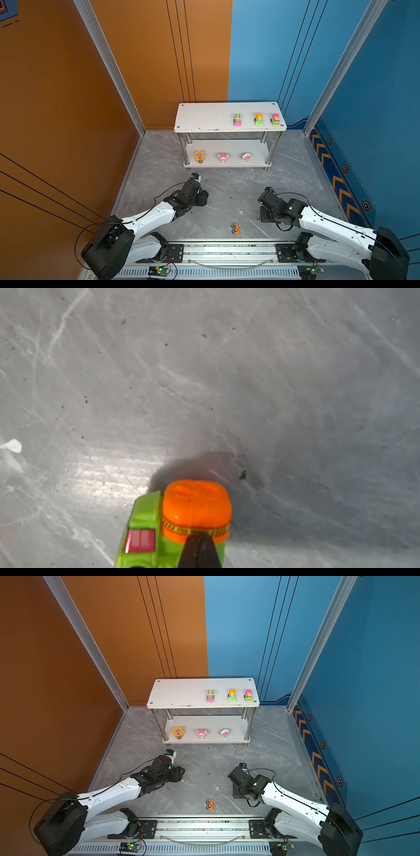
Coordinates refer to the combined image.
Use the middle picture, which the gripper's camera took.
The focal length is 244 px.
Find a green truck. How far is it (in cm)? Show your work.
Pixel: (149, 524)
Endpoints: (118, 549), (231, 512)
Span in the image = √((231 − 118)² + (549 − 512)²) = 119 px
Actual span ≈ 4.7 cm
Distance from the camera = focal length × actual span / span in the image = 244 × 4.7 / 119 = 9.6 cm
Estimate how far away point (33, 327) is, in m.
0.124
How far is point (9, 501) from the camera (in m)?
0.137
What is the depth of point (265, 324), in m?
0.112
